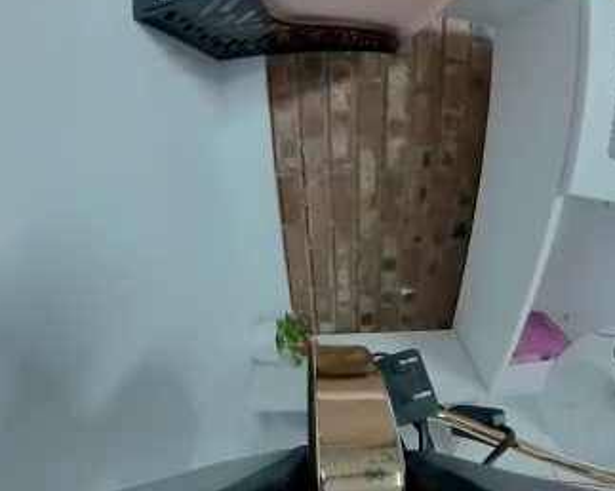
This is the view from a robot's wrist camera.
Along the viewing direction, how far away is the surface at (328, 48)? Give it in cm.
Its depth is about 46.4 centimetres.

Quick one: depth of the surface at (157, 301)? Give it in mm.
Roughly 318 millimetres.

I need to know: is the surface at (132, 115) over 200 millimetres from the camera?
Yep

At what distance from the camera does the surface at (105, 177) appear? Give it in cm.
About 25.2 centimetres from the camera.

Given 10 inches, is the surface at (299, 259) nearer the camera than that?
Nope

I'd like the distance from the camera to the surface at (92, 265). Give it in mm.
Maybe 229 millimetres.

